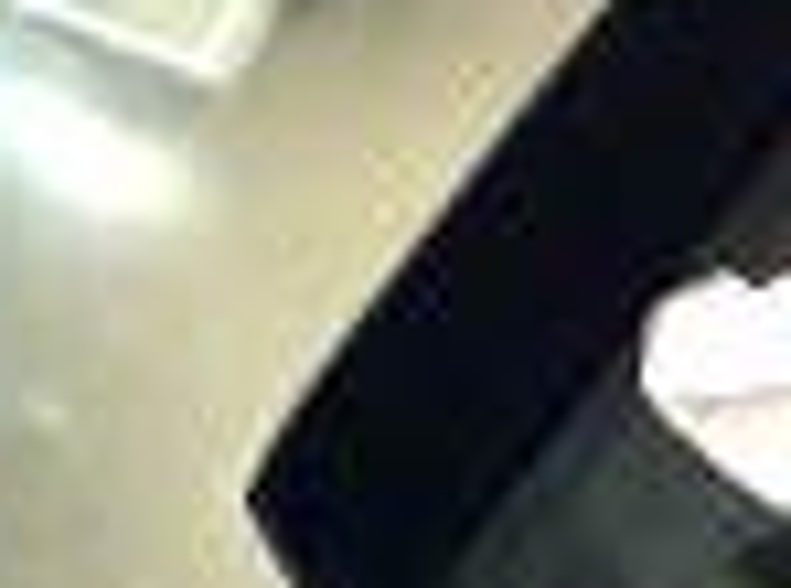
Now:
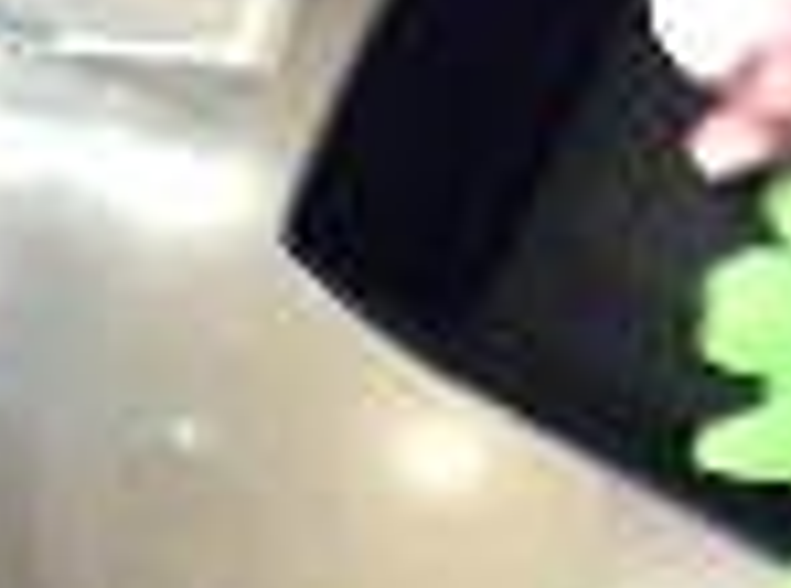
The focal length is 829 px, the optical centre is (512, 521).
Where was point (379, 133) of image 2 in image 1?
[398, 374]
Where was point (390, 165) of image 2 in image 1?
[400, 411]
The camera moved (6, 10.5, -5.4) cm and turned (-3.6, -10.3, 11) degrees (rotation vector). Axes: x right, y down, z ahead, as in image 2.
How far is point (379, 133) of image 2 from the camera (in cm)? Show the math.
In image 1: (398, 374)
Lens distortion: too large to triangulate
Depth ≈ 34.3 cm
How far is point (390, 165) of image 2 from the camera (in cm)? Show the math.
In image 1: (400, 411)
Lens distortion: too large to triangulate
Depth ≈ 35.3 cm
